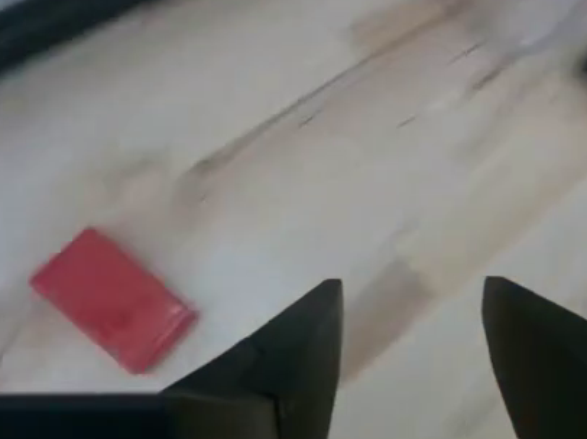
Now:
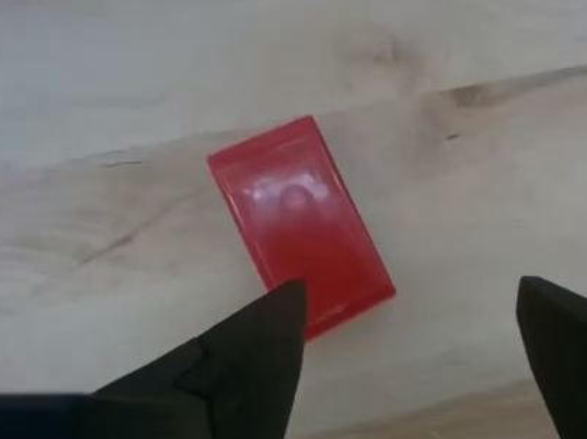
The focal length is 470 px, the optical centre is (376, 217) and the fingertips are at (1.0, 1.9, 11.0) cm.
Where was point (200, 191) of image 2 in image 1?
[36, 307]
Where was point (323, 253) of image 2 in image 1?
[131, 305]
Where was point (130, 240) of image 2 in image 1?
out of view
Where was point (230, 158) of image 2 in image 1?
[42, 275]
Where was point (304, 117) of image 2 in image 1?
[85, 230]
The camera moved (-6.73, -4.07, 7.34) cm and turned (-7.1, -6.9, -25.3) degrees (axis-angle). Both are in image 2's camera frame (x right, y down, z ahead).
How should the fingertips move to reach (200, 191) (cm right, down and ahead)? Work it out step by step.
Same point in image 1: (36, 307)
Lens distortion: small
With the camera's turn undone = (36, 307) rotated by (7.1, 6.9, 25.3) degrees = (120, 115)
Shift in x = 120 - 200 = -80 px
Pixels from centre = 120 - 376 = -256 px
Depth = (focal length * move right - pixels from centre * move ahead) / shift = (470 * (-6.73) - (-256) * 7.34) / (-80) = (-3163.1 - (-1879.04)) / (-80) = -1284.06 / (-80) = 16.1 cm
Right of the camera = (x - centre x) * depth / focal length = (200 - 376) * 16.1 / 470 = -6.0 cm
Down from the camera = (y - centre y) * depth / focal length = (191 - 217) * 16.1 / 470 = -0.9 cm
Offset = (right, down, depth) - fingertips = (-6.0, -0.9, 16.1) - (1.0, 1.9, 11.0) = (-7.0, -2.8, 5.1) cm
Between the fingers? no
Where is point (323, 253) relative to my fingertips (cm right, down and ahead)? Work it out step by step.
Same point in image 1: (131, 305)
Lens distortion: small
With the camera's turn undone = (131, 305) rotated by (7.1, 6.9, 25.3) degrees = (197, 150)
Shift in x = 197 - 323 = -126 px
Pixels from centre = 197 - 376 = -179 px
Depth = (focal length * move right - pixels from centre * move ahead) / shift = (470 * (-6.73) - (-179) * 7.34) / (-126) = (-3163.1 - (-1313.86)) / (-126) = -1849.24 / (-126) = 14.7 cm
Right of the camera = (x - centre x) * depth / focal length = (323 - 376) * 14.7 / 470 = -1.7 cm
Down from the camera = (y - centre y) * depth / focal length = (253 - 217) * 14.7 / 470 = 1.1 cm
Offset = (right, down, depth) - fingertips = (-1.7, 1.1, 14.7) - (1.0, 1.9, 11.0) = (-2.7, -0.8, 3.7) cm
Between the fingers? no
